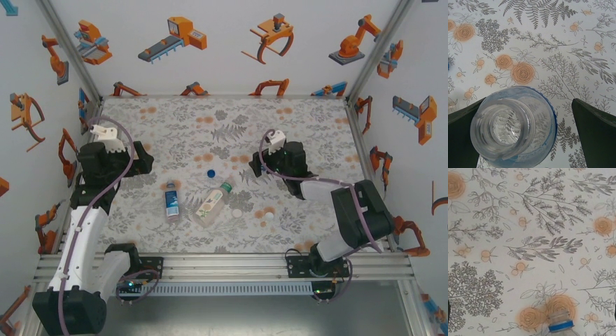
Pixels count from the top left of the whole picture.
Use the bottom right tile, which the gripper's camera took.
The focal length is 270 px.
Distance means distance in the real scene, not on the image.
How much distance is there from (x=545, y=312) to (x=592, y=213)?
0.535 ft

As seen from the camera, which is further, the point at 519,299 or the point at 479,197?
the point at 479,197

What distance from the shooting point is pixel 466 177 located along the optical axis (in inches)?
14.55

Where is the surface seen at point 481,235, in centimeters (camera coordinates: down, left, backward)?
(-2.2, 6.6, -35.2)

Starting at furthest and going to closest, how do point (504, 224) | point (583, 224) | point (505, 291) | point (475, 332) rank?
point (583, 224) > point (504, 224) > point (505, 291) > point (475, 332)

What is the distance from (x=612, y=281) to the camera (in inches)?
14.91

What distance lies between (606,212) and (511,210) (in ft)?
0.477

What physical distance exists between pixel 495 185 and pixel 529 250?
10.2cm

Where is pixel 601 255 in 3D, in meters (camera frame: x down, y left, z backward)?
(0.005, -0.100, -0.386)

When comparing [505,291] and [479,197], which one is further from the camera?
[479,197]

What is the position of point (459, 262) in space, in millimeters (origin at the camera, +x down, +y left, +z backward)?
(13, 91, -336)

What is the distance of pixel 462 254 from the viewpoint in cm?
33.9

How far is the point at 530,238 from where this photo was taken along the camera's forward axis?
36.7 cm

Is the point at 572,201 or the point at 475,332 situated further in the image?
the point at 572,201

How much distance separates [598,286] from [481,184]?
0.214m

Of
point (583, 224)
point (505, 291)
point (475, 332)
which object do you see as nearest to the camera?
point (475, 332)

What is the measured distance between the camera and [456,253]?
33.8 cm

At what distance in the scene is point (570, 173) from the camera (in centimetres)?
41.1

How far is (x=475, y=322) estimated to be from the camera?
1.051 feet

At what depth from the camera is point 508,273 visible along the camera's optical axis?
0.347m

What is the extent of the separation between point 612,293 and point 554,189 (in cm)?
17.0

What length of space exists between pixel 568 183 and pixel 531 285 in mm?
166

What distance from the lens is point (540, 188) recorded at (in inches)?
15.43
